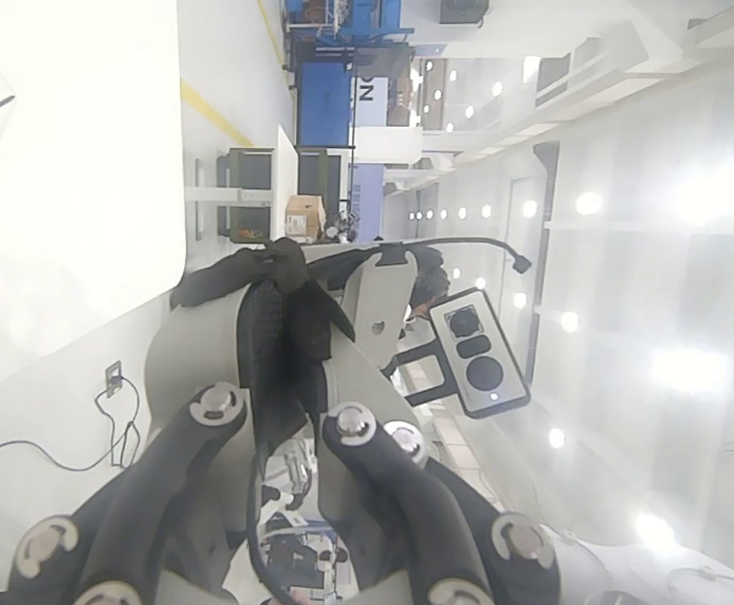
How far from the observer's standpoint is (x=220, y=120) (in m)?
3.050

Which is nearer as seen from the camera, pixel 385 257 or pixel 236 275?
pixel 236 275

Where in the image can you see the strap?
(480, 243)

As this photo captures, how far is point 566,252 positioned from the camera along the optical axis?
20.266 ft

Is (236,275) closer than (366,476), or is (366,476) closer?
(366,476)

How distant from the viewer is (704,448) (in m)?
4.603

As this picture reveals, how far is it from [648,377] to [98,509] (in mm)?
5741

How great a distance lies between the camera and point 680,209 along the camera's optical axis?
4977mm

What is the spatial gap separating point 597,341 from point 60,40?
6013mm

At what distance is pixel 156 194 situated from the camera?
1.660 ft

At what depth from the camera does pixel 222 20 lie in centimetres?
301.3

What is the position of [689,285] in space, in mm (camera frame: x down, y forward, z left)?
(-155, 4829, -2839)

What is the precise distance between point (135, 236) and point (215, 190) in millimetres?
1773

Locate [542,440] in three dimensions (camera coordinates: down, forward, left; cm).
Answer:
(167.7, 611.9, -201.0)

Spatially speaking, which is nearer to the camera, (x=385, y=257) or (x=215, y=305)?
(x=215, y=305)

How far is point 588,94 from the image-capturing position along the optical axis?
5.667 m

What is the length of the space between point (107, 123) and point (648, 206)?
5741 millimetres

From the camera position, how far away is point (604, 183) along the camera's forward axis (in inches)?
226.09
